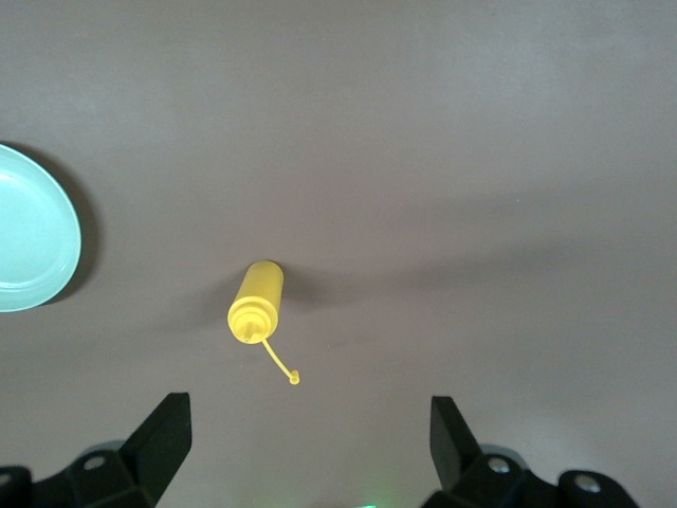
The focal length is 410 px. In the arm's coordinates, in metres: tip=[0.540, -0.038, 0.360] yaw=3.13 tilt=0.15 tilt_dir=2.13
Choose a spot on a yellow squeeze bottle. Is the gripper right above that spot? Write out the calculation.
Yellow squeeze bottle: at (258, 302)
Going straight down, the gripper lands at: (305, 235)
Offset right in the picture ≈ -0.049 m
Offset up in the picture ≈ -0.043 m
Picture right, in the arm's axes = (cos(yaw), sin(yaw)) = (cos(3.13), sin(3.13)) = (-1.000, 0.012)
Picture up, in the arm's axes = (-sin(yaw), cos(yaw)) = (-0.012, -1.000)
Move = offset right × picture right + offset up × picture up = -0.049 × (-1.000, 0.012) + (-0.043) × (-0.012, -1.000) = (0.050, 0.042) m
Goal = tip + move = (0.540, -0.038) + (0.050, 0.042) = (0.590, 0.004) m
Distance to move = √(0.050² + 0.042²) = 0.065 m
Lined up (within 0.02 m)? 0.065 ≥ 0.02, so no
